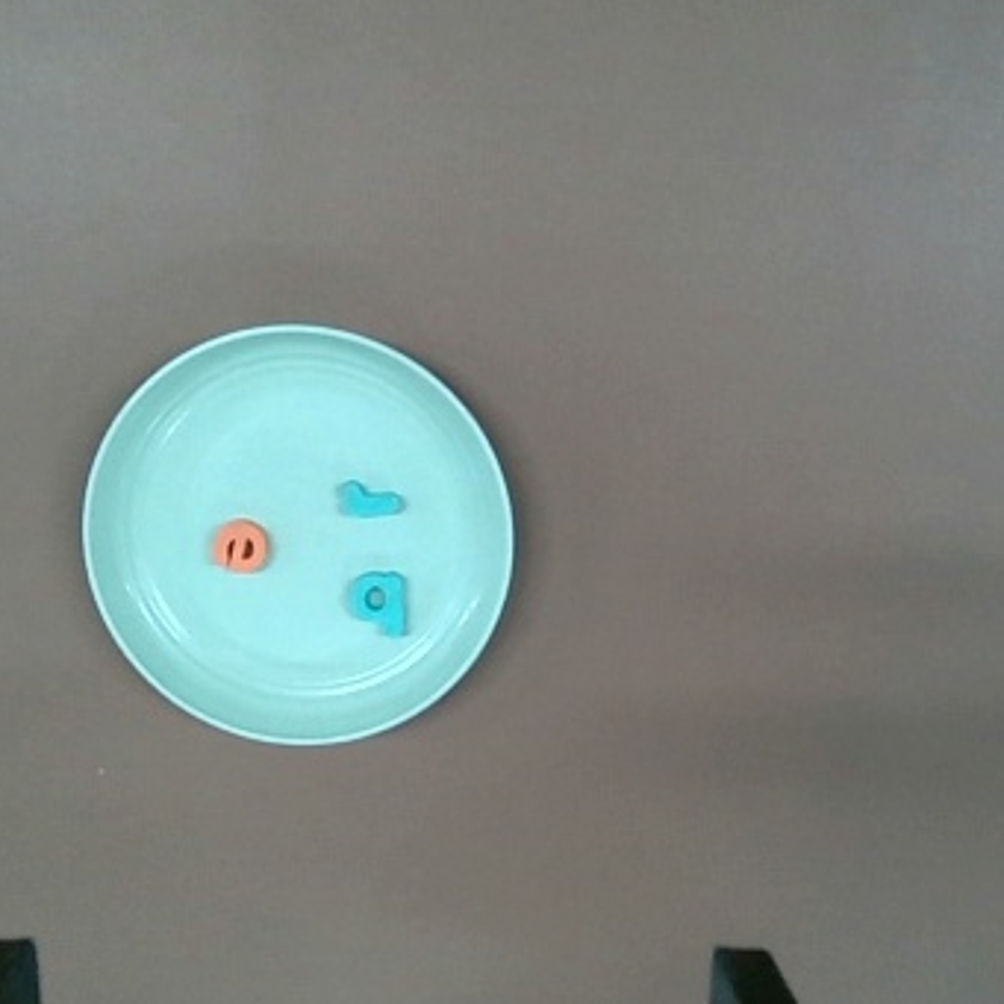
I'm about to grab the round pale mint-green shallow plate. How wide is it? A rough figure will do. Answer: approximately 198 mm
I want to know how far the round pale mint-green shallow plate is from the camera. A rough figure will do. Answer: approximately 534 mm
